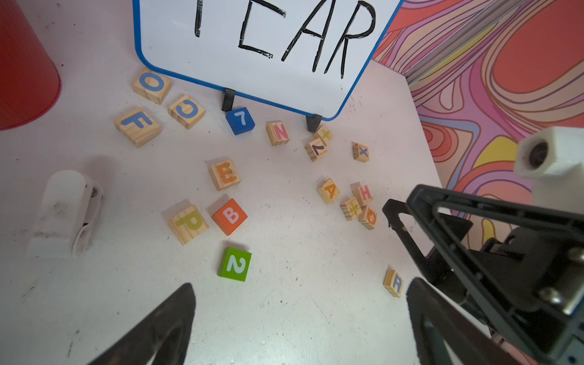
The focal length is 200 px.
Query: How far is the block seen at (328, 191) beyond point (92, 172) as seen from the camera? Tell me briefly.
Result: Just about 13.5 centimeters.
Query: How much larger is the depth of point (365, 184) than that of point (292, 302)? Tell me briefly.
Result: Point (365, 184) is 14.4 centimeters farther back.
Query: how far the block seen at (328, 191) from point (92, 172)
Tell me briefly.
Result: My estimate is 29.2 centimeters.
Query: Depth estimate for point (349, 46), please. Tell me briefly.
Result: It's 30.0 centimeters away.
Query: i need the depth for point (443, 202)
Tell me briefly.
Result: 12.2 centimeters, roughly.
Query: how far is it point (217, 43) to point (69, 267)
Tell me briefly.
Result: Around 25.8 centimeters, point to point.
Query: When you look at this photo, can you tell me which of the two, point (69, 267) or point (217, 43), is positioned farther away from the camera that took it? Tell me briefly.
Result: Point (217, 43) lies farther out.
